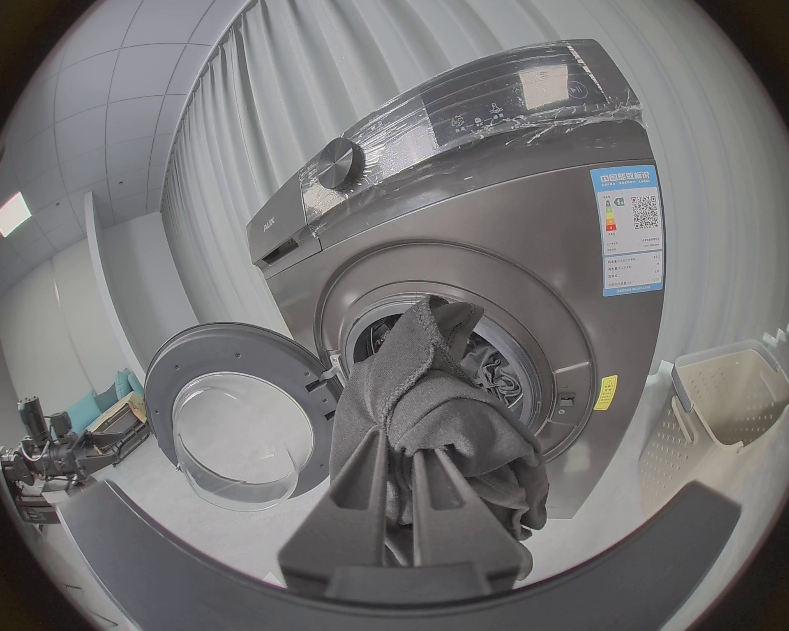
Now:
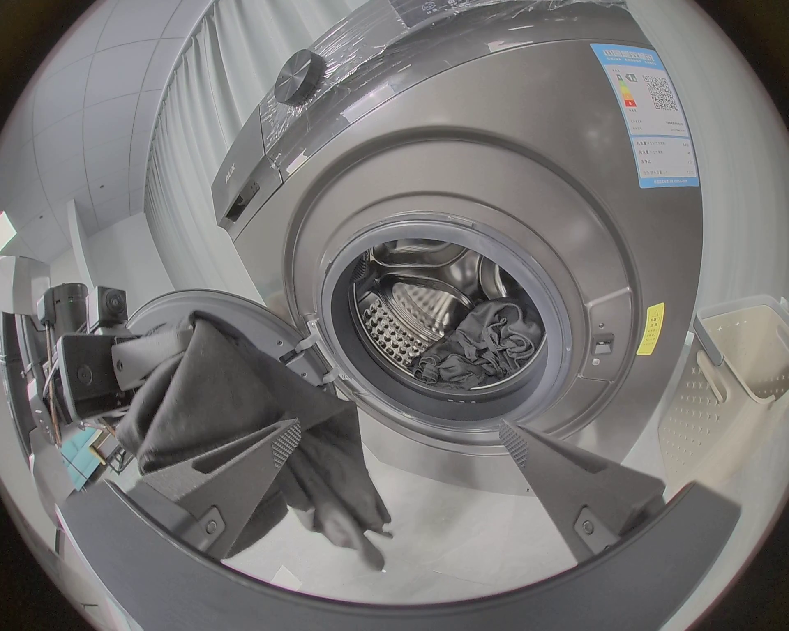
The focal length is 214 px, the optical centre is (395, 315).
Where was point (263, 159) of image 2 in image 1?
[304, 227]
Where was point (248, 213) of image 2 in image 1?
[284, 262]
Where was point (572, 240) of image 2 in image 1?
[544, 327]
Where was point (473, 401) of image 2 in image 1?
hidden
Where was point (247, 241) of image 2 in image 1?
[281, 284]
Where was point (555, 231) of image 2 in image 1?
[531, 320]
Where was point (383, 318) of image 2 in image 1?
hidden
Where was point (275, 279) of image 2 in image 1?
[305, 321]
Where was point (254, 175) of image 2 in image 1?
[295, 236]
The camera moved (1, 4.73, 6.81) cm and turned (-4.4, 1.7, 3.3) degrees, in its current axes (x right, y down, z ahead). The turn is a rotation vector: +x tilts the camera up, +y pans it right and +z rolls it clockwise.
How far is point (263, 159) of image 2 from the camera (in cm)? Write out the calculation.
In image 1: (304, 227)
Lens distortion: too large to triangulate
Depth by eye ≈ 18.8 cm
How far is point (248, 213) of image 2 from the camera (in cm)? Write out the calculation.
In image 1: (284, 262)
Lens distortion: too large to triangulate
Depth by eye ≈ 26.2 cm
